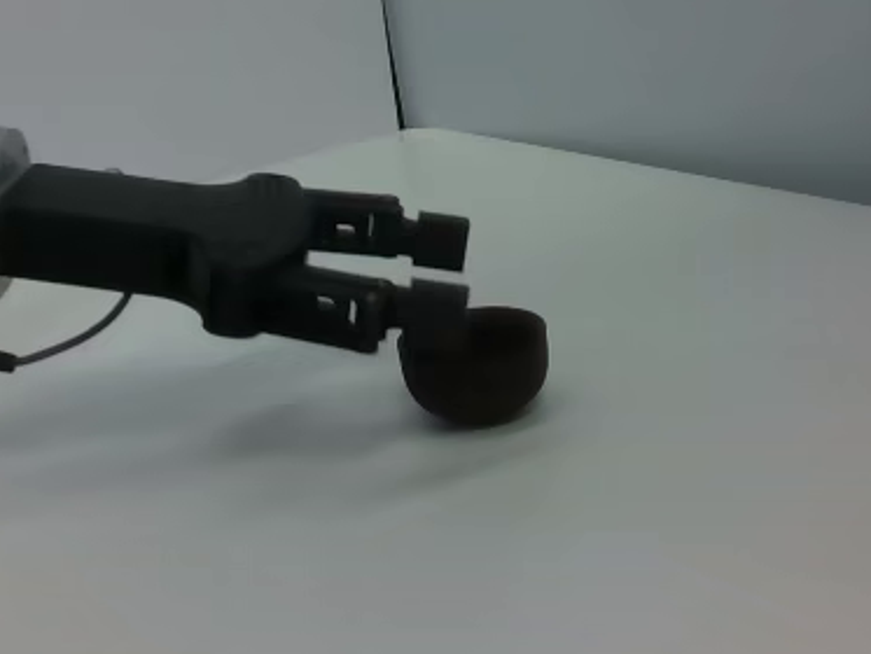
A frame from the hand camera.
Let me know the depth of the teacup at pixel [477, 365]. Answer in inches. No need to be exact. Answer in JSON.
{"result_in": 18}

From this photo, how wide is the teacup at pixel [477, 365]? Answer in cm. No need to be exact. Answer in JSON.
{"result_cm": 5}

